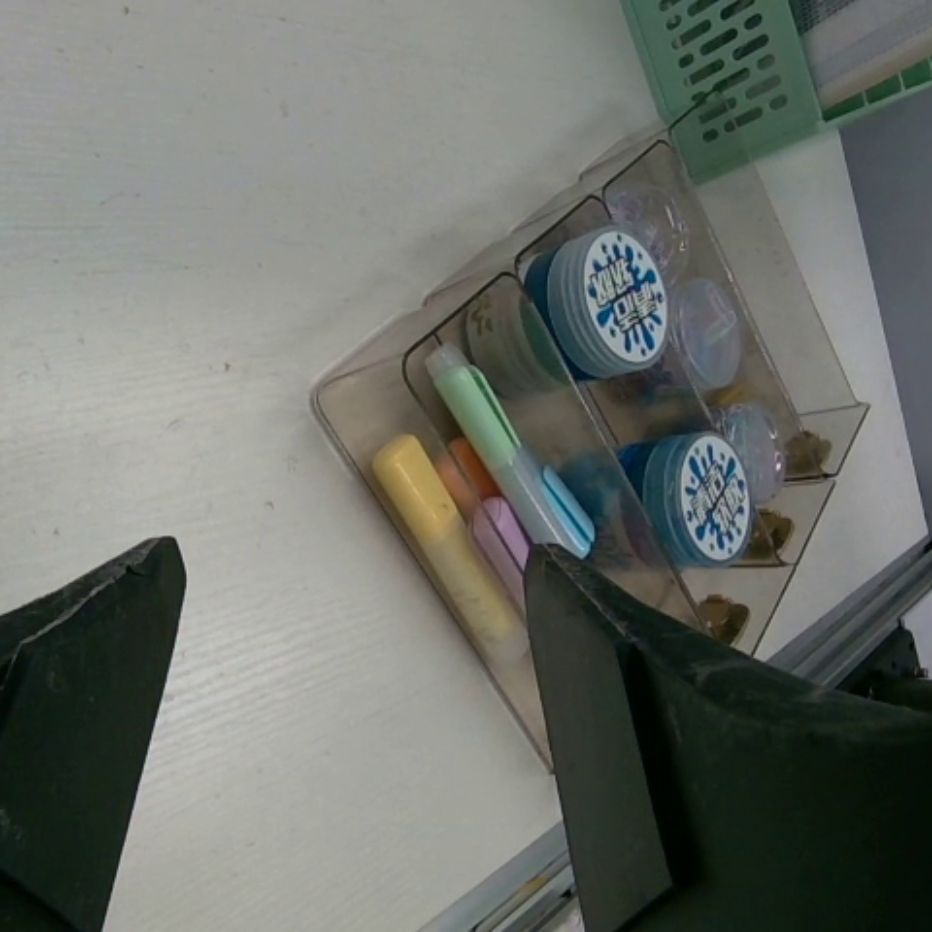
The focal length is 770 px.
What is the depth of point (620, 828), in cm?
9.2
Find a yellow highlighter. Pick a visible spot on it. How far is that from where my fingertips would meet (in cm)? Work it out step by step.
Where the fingertips would meet: pixel (350, 559), depth ~ 14.9 cm
Yellow highlighter: pixel (406, 474), depth ~ 31.2 cm
Ahead = object depth - fingertip depth = 31.2 - 14.9 = 16.3 cm
Right of the fingertips ~ 1.7 cm
Down from the fingertips ~ -1.6 cm
Straight-line distance = sqrt(ahead**2 + right**2 + down**2) = sqrt(16.3**2 + 1.7**2 + (-1.6)**2) = 16.5 cm
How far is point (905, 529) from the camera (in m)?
0.675
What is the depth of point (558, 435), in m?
0.339
